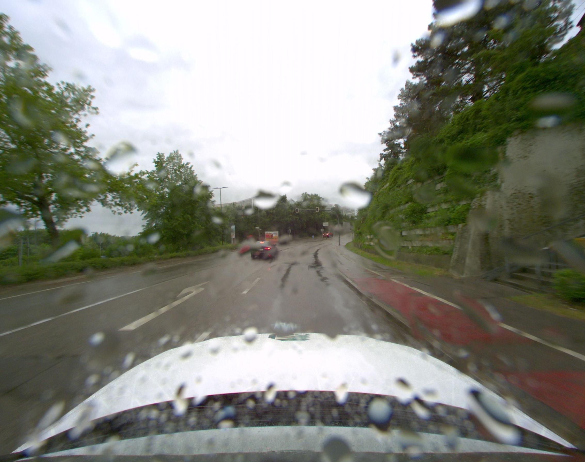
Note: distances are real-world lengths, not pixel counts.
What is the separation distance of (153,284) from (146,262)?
27.1ft

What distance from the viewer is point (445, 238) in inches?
408

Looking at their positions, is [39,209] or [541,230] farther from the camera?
[39,209]

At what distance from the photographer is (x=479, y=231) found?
28.5 ft

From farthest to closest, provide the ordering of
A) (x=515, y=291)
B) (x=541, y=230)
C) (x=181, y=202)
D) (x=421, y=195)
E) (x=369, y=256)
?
(x=181, y=202) > (x=369, y=256) > (x=421, y=195) > (x=541, y=230) > (x=515, y=291)

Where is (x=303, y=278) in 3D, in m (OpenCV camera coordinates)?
(0.41, 1.86, 9.75)

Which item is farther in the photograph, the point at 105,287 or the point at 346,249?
the point at 346,249

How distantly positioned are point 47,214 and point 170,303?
34.5 feet

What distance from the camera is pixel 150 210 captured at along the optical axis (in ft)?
66.5

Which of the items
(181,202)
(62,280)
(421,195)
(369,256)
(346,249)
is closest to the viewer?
(62,280)

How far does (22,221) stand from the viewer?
12.4m

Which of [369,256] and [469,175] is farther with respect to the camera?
[369,256]

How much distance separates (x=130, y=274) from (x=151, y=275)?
1.35 meters

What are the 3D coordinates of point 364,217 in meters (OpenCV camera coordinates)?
(9.64, -1.69, 34.17)

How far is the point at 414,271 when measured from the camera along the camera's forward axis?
10188 mm

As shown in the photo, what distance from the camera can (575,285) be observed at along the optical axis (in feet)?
15.5

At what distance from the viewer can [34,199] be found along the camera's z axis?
11.2 meters

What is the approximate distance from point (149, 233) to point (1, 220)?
365 inches

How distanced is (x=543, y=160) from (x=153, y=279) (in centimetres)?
1436

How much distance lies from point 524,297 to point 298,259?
14.0 metres

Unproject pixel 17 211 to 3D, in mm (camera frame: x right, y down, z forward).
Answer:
(-13542, -957, 11981)

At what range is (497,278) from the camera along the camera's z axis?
753 cm

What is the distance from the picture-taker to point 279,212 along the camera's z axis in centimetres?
6807
